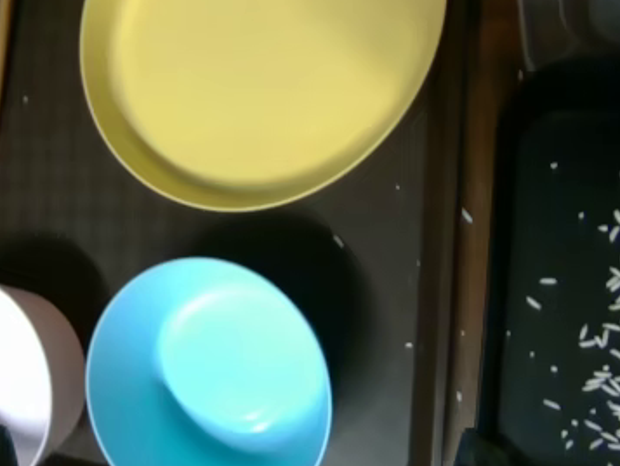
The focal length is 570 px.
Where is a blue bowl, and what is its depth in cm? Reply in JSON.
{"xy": [207, 374], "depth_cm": 29.7}
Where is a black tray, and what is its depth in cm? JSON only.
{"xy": [77, 228], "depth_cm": 33.2}
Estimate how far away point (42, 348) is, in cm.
28.7
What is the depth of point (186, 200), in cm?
28.7
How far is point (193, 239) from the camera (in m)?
0.302
